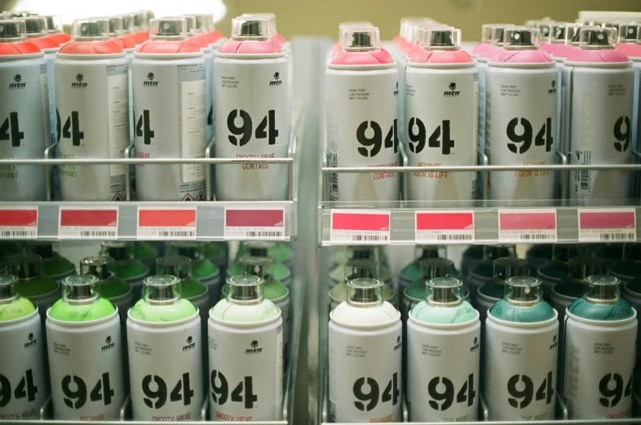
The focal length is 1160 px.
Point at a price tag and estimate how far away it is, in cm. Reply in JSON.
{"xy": [254, 223], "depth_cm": 103.2}
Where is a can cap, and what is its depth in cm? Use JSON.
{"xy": [598, 38], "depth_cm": 106.6}
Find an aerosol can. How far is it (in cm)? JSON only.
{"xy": [170, 112], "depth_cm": 105.5}
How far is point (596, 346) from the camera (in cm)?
106.2
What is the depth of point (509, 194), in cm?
106.6
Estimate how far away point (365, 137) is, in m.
1.058
